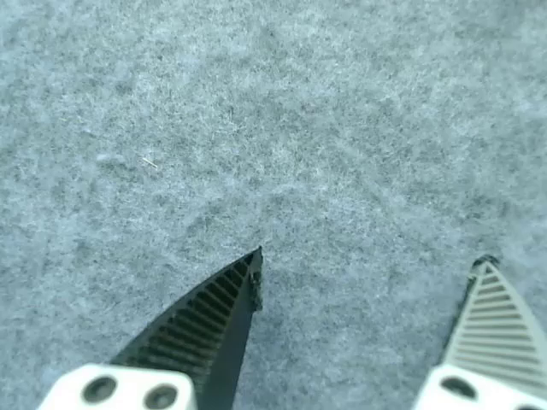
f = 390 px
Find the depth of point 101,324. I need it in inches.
The distance from the camera to point 101,324 is 5.5 inches.
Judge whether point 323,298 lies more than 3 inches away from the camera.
Yes
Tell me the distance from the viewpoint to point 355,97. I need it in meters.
The depth of point 355,97 is 0.135 meters.
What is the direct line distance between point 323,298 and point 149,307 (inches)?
Measured in 3D, the distance from point 323,298 to point 149,307 is 2.4 inches.
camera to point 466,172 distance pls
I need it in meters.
Seen from the camera, point 466,172 lies at a depth of 0.130 meters.
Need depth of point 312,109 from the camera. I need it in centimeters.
Point 312,109 sits 13.6 centimeters from the camera.
